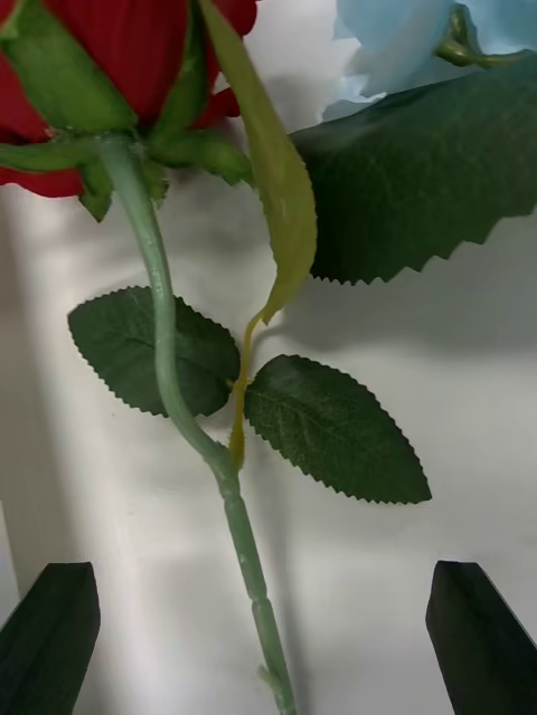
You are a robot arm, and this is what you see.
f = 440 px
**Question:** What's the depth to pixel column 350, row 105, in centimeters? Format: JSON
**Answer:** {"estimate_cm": 12.8}

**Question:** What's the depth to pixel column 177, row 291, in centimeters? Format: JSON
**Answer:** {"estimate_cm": 13.6}

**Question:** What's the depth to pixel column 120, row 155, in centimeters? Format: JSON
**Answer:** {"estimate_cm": 10.2}

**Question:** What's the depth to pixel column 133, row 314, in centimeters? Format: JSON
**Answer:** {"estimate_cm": 13.3}

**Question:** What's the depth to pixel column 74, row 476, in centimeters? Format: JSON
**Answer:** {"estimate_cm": 14.1}

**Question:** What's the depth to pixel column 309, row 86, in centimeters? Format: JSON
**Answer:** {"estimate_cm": 13.1}

